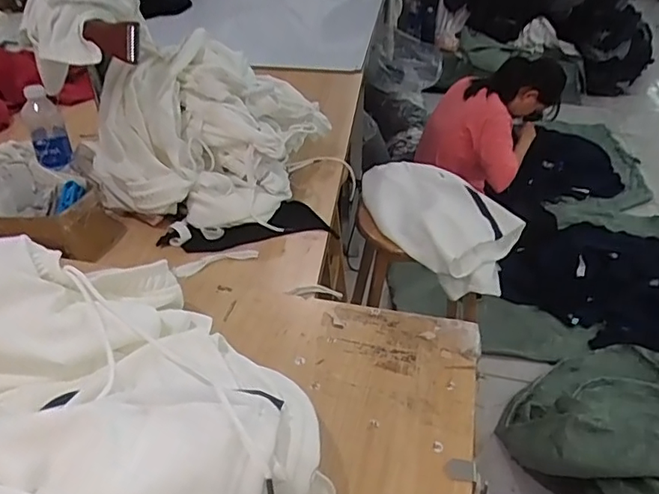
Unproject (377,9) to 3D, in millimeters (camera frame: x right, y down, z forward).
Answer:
(197, -969, 2227)

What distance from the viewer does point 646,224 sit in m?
2.12

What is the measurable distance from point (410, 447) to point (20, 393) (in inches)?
14.87

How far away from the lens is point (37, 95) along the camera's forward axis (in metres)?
0.88

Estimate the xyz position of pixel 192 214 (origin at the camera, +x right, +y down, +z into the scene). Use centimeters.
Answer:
(-22.7, -5.4, 90.6)

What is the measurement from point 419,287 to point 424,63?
945mm

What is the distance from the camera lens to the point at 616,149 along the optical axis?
2.55 meters

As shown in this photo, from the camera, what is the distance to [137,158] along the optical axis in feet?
2.83

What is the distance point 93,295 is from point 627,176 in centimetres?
243.0

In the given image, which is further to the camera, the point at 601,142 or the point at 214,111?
the point at 601,142

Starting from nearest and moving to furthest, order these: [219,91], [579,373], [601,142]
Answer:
[219,91], [579,373], [601,142]

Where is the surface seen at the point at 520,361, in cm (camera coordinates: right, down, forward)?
(56.7, 33.9, 161.9)

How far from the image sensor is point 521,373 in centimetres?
159.9

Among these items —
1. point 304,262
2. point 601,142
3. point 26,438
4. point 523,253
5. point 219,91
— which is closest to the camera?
point 26,438

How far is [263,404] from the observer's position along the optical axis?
0.45m

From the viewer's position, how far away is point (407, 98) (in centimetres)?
232.1

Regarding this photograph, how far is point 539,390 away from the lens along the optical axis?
5.050 ft

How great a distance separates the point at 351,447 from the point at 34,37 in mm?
718

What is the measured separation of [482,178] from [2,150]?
4.893ft

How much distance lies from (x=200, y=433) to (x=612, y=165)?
98.72 inches

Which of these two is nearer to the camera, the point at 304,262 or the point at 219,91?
the point at 304,262

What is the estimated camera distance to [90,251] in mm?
810
